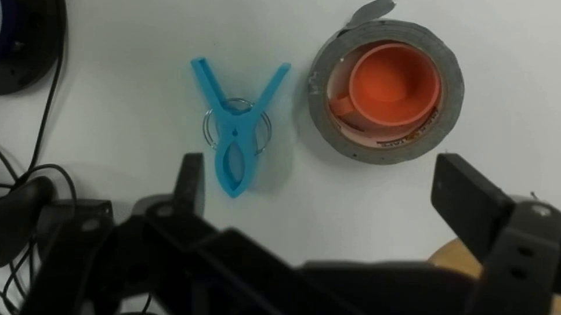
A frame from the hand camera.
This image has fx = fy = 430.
i need the depth for the blue clip 0.347 m.
I'm wondering whether the grey masking tape is less wide than 0.26 m. Yes or no? Yes.
Say how far the grey masking tape near (368, 29) is from the orange cup near (391, 96). 0.071 m.
Let me know the depth of the grey masking tape. 0.282 m.
